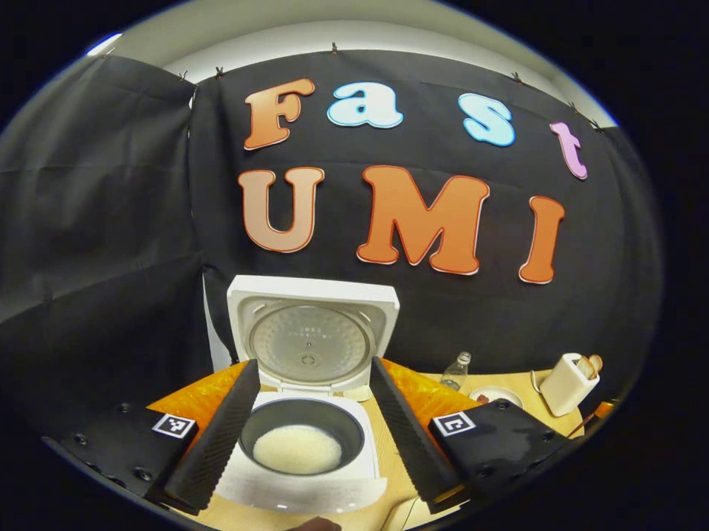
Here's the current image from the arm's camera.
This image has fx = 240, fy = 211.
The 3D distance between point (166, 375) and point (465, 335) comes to 114.4cm.
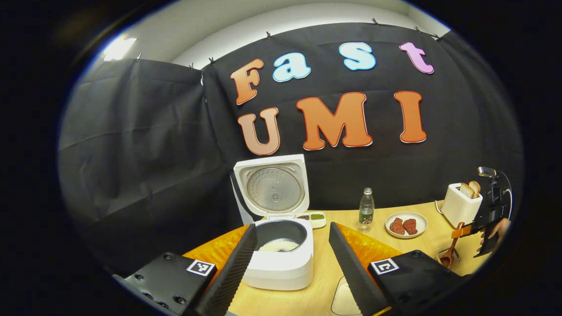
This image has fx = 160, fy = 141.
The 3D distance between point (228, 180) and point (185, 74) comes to 109.0cm.
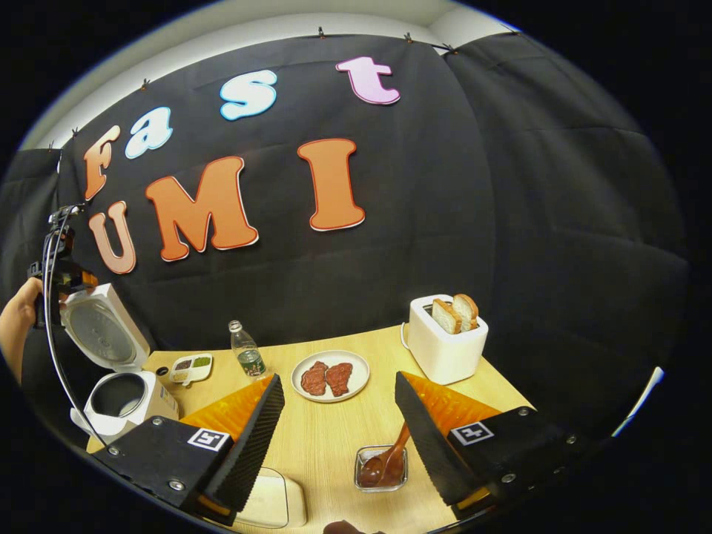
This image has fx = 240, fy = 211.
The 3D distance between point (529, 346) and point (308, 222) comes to 91.6cm.
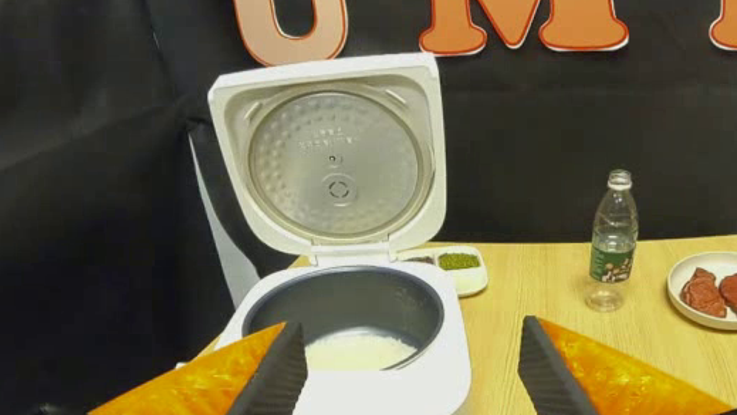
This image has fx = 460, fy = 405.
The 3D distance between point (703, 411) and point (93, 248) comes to 101.6cm.
